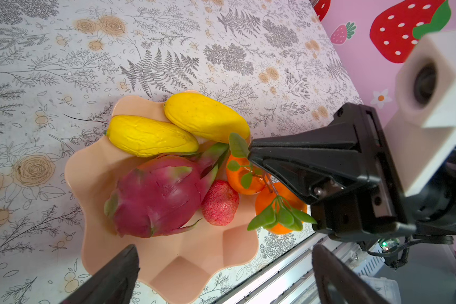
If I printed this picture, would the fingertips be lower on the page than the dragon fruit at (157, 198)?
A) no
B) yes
B
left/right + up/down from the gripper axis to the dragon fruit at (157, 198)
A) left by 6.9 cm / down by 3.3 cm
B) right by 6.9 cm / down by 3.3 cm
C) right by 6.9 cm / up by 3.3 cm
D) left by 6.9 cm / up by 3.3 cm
A
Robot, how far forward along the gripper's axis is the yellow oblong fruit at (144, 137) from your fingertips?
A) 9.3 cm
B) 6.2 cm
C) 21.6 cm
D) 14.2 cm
D
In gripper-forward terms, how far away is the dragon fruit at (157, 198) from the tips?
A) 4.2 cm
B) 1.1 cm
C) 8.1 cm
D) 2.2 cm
C
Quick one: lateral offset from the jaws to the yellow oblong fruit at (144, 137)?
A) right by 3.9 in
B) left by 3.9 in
B
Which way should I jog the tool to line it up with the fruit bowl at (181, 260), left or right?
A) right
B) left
B
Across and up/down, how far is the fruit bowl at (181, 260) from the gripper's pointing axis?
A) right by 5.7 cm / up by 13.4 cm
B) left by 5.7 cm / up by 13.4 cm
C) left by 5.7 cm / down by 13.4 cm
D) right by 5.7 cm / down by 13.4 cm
C
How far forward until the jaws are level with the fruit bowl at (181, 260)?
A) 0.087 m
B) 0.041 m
A
